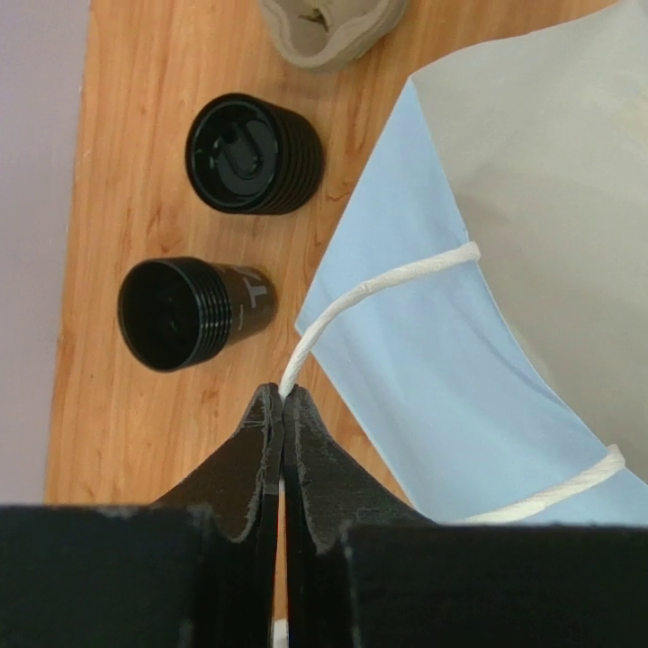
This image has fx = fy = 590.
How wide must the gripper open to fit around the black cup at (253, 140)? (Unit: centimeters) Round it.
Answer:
11 centimeters
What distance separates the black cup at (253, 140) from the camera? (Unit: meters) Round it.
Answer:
0.46 meters
